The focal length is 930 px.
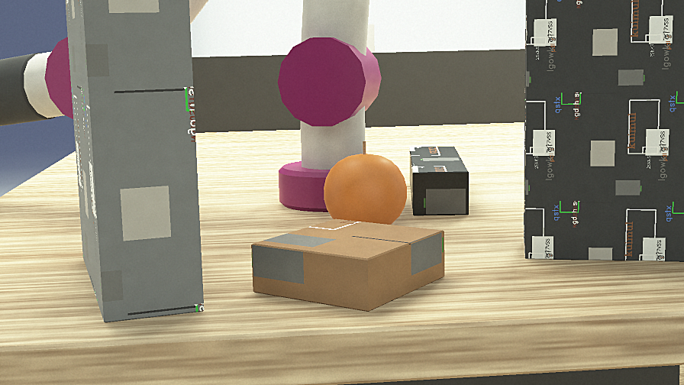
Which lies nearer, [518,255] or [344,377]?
[344,377]

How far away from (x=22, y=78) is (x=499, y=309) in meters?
0.519

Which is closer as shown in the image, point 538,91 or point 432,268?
point 432,268

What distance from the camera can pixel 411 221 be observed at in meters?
0.755

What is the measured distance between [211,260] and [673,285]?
0.298m

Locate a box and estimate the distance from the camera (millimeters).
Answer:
(348, 263), 509 millimeters

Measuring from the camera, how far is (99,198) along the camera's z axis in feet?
1.597

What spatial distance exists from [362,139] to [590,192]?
0.274 m

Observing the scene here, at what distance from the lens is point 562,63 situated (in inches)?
23.38

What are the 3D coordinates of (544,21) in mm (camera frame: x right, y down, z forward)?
(129, -109, 592)

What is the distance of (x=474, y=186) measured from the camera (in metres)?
0.932

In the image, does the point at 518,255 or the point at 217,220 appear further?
the point at 217,220

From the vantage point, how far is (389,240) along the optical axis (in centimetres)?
54.7

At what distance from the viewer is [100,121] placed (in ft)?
1.579

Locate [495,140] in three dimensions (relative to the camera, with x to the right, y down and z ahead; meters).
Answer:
(0.222, -0.074, 1.337)

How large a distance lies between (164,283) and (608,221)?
0.289 metres

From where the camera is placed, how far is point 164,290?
1.658 ft

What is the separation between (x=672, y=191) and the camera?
0.595 meters
